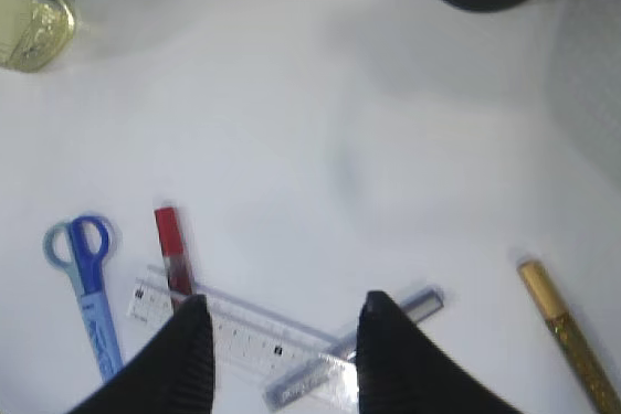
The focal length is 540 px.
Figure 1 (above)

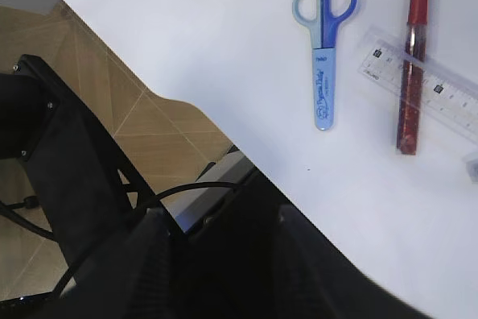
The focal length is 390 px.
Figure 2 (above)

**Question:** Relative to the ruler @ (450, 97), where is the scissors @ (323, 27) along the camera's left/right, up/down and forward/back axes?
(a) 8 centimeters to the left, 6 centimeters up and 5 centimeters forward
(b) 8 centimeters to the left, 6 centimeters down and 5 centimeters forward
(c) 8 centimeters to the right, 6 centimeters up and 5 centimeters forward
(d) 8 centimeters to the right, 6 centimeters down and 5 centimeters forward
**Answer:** a

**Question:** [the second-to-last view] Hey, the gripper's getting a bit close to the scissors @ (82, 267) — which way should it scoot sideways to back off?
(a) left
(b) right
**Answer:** b

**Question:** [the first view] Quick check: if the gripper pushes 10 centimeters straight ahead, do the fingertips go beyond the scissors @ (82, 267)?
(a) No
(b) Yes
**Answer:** a

